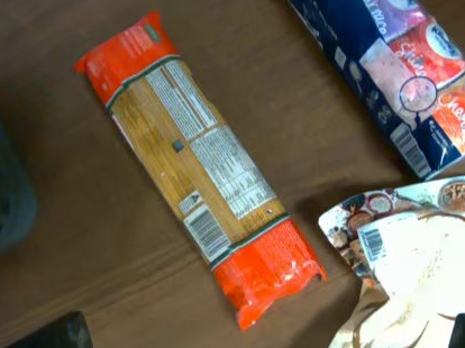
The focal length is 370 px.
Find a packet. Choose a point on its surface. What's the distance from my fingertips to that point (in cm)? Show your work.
Where the fingertips would meet: pixel (270, 331), depth ≈ 9.5 cm
Packet: pixel (208, 177), depth ≈ 31.5 cm
Forward = object depth - fingertip depth = 31.5 - 9.5 = 22.0 cm
Right of the fingertips ≈ -5.4 cm
Down from the fingertips ≈ -5.2 cm
Straight-line distance = √(forward² + right² + down²) = √(22.0² + (-5.4)² + (-5.2)²) = 23.2 cm
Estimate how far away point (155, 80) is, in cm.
33.0
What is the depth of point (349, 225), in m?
0.302
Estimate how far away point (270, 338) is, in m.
0.326
